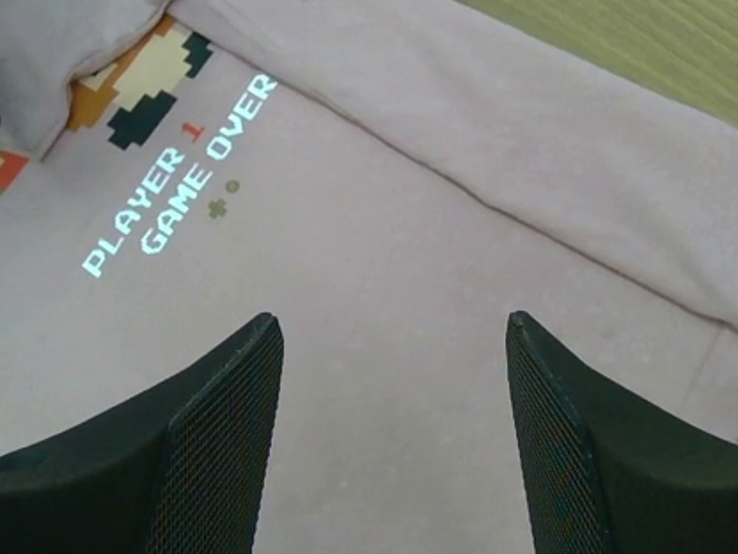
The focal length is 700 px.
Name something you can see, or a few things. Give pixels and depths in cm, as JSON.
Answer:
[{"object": "shirt", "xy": [431, 254], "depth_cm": 33.9}]

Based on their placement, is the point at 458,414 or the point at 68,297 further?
the point at 68,297

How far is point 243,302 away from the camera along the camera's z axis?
0.352m

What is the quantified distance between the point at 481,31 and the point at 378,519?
25.1 centimetres

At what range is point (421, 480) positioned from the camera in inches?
12.29

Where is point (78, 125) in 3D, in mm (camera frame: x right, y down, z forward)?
(-165, -87, 403)

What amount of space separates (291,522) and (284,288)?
0.356ft

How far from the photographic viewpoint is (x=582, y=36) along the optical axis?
359 mm

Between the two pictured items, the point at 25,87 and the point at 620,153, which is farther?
the point at 25,87

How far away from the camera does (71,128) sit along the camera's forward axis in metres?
0.404

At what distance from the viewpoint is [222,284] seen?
35.7 centimetres

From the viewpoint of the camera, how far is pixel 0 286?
38.3cm

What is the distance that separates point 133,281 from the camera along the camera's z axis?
1.207 ft

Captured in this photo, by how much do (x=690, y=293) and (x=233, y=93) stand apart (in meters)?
0.261

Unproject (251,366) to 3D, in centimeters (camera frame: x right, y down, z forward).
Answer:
(-2.1, 1.6, 12.7)

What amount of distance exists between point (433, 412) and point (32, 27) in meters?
0.330

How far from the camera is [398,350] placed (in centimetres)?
33.0

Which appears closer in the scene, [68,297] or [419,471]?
[419,471]
